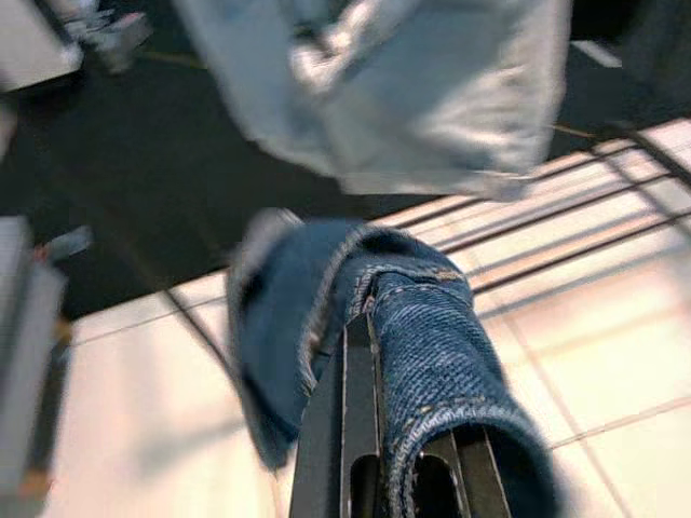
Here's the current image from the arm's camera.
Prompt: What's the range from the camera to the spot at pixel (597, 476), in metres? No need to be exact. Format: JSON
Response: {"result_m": 0.71}

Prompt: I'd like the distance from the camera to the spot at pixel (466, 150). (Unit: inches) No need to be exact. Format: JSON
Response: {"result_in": 14}

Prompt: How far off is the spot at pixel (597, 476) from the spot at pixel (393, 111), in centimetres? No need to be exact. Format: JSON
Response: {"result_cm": 69}

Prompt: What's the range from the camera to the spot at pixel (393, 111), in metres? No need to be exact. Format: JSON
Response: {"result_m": 0.39}

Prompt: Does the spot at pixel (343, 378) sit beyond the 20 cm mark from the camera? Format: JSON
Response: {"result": false}

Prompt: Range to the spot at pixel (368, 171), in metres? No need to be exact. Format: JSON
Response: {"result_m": 0.45}

